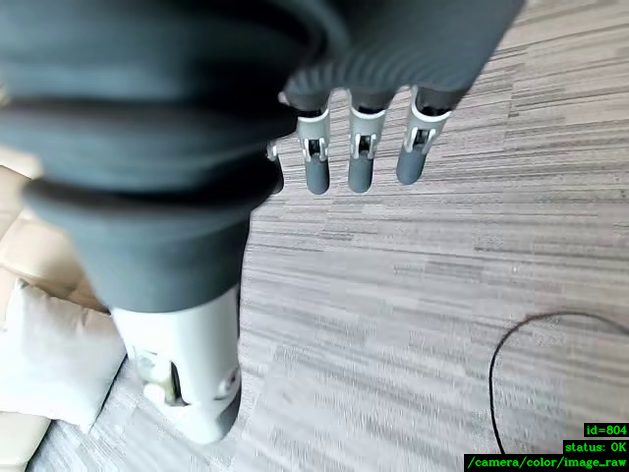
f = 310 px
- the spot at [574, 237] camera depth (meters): 0.57
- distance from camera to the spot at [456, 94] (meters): 0.10
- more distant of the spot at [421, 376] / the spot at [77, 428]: spot at [77, 428]
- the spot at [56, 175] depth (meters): 0.05
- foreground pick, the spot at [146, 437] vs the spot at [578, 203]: spot at [578, 203]
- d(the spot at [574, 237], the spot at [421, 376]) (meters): 0.38
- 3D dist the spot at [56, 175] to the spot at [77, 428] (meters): 1.40
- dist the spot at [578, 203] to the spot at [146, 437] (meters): 1.20
